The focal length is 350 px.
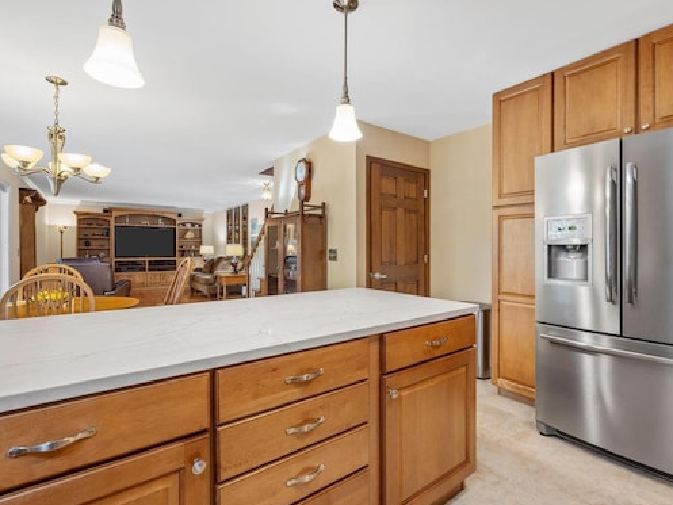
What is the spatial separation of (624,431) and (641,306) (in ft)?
2.23

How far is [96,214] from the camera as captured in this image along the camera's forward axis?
9583 millimetres

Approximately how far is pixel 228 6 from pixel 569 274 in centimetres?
247

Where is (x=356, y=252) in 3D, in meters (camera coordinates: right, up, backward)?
(0.21, 0.00, -3.39)

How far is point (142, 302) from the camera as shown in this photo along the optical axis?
8060mm

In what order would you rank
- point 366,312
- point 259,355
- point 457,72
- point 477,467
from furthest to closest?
point 457,72, point 477,467, point 366,312, point 259,355

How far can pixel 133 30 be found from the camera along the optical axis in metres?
2.04

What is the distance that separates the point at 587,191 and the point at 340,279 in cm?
227

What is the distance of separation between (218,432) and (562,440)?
85.9 inches

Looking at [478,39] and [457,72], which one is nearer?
[478,39]

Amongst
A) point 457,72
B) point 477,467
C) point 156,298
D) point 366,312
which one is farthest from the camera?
point 156,298

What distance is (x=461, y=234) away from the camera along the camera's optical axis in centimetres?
362

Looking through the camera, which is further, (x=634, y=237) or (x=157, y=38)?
(x=157, y=38)

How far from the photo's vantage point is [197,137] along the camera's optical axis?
4.01 metres

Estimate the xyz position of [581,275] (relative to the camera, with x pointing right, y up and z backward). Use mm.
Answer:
(1479, -138, -2004)

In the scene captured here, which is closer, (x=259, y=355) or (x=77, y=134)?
(x=259, y=355)

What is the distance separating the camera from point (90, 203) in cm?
965

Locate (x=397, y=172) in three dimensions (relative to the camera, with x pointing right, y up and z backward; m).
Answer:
(0.67, 0.86, -3.69)

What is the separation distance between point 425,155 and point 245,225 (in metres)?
6.21

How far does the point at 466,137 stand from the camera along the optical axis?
140 inches

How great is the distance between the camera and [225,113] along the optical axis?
10.7ft

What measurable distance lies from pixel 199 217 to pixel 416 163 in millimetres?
8836

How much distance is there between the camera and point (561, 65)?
2272mm
